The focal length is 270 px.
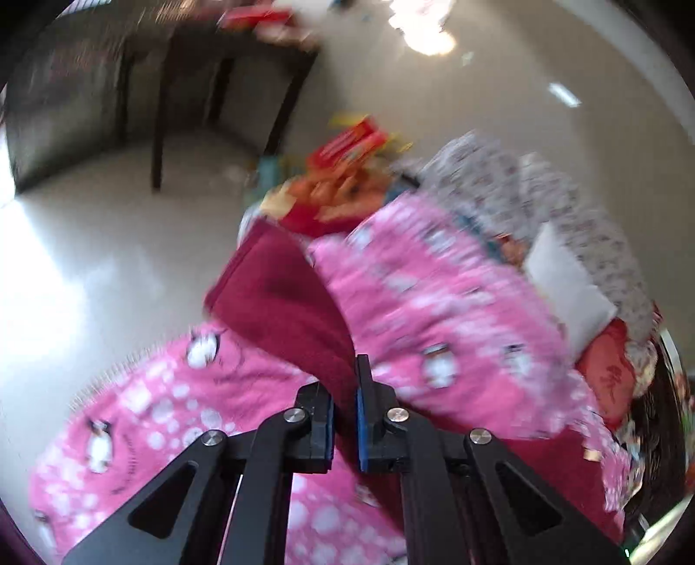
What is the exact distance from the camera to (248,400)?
20.1 centimetres

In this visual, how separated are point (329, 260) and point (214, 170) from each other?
4.646 feet

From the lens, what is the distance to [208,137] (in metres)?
1.511

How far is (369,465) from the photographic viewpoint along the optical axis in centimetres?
6.3

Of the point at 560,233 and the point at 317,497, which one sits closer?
the point at 317,497

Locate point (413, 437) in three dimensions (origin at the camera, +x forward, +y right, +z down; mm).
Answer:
(64, 19, 40)

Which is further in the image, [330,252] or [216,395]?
[330,252]

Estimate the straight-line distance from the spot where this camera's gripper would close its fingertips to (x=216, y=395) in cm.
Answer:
13.3

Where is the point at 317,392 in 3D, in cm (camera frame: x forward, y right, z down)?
(9.4, -1.1, 3.7)

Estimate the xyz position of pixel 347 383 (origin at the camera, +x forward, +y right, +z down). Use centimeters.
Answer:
(9.6, 0.1, 3.4)

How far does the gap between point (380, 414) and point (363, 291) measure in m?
0.204

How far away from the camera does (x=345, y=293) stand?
0.274 m

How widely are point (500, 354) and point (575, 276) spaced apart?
61.1 centimetres

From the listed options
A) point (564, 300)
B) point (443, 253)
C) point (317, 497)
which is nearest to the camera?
point (317, 497)

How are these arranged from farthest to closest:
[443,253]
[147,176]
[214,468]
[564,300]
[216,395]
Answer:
[147,176], [564,300], [443,253], [216,395], [214,468]

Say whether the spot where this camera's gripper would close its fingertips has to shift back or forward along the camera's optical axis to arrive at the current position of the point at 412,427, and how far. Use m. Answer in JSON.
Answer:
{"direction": "back", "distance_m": 0.061}

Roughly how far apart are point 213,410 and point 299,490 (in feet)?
0.303

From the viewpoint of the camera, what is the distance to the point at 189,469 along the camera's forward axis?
4.9 centimetres

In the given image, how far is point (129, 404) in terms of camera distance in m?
0.153

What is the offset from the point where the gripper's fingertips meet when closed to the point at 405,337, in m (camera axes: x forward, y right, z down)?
(0.131, 0.061, 0.011)

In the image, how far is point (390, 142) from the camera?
3.617 feet

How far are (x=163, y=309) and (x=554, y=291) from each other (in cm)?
123.2

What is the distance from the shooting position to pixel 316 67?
1078 mm

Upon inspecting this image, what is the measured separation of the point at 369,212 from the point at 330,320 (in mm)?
379

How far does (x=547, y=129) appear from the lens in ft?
2.215

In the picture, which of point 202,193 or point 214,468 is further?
point 202,193

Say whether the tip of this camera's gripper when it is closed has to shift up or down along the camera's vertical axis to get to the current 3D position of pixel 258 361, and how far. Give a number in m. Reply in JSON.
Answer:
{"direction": "down", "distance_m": 0.028}
